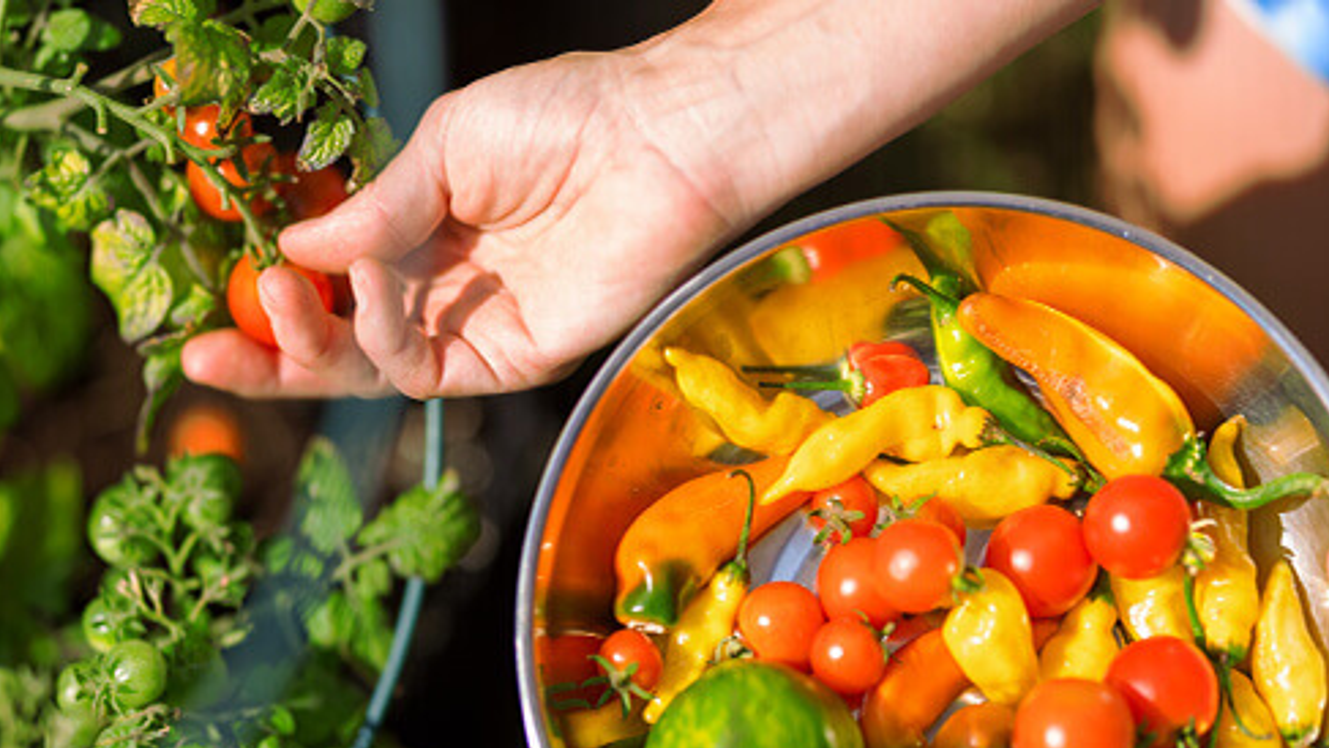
The estimated depth of the yellow pepper at (1226, 561) from the camera is 467 mm.
The yellow pepper at (1226, 561) and the cherry tomato at (1073, 741) are 72 mm apart.
